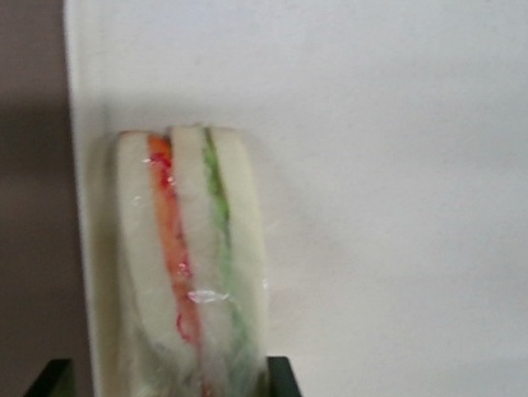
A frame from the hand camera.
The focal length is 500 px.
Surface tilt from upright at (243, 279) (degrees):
46
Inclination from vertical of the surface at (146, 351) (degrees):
41
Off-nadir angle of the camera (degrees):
16
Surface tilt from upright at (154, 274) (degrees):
53
